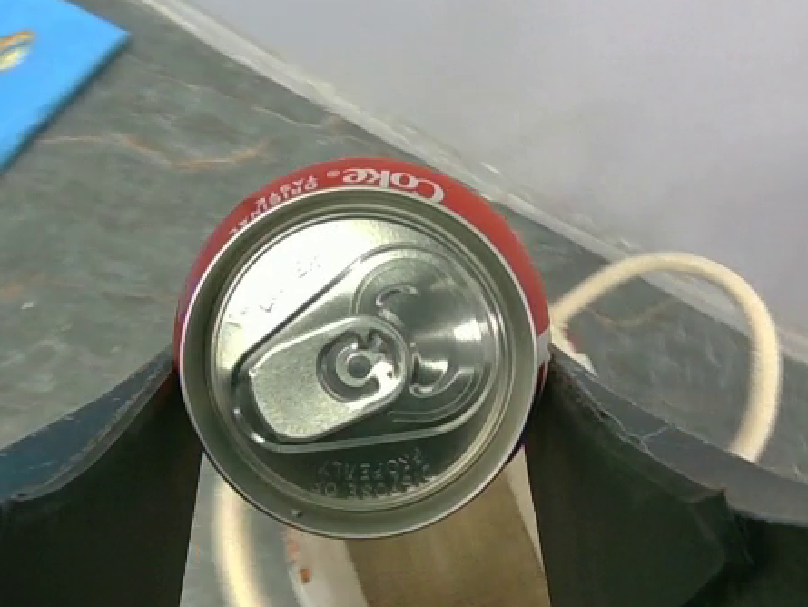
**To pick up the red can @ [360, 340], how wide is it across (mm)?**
58 mm

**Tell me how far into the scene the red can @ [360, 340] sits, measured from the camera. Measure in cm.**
11.1 cm

